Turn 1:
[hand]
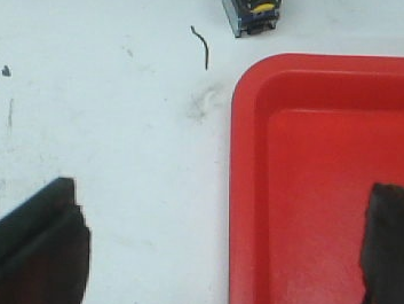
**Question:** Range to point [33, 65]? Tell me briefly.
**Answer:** Around 36.2 cm.

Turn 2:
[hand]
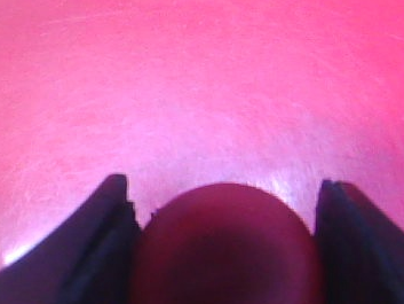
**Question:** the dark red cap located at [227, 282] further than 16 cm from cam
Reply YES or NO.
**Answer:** NO

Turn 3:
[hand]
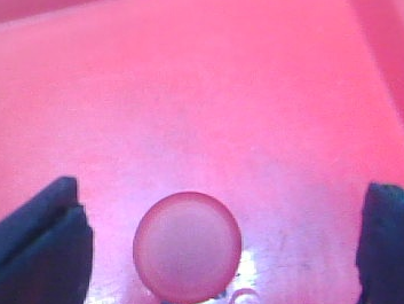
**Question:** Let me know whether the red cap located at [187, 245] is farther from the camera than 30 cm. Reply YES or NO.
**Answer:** NO

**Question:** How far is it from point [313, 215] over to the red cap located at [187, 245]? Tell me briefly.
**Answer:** 9.9 cm or so.

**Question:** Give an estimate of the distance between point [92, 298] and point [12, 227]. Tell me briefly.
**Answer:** Just about 18.3 cm.

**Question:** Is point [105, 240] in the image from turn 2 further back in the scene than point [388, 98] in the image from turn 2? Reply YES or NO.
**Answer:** NO

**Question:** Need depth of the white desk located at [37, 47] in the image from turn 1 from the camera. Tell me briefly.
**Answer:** That's 36.7 cm.

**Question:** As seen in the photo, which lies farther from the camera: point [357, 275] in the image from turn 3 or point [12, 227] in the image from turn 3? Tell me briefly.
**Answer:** Point [357, 275] in the image from turn 3, by depth.

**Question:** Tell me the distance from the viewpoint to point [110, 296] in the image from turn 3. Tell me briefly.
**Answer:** Approximately 26.4 cm.

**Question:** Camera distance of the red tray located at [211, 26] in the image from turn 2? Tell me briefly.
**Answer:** Approximately 22.3 cm.

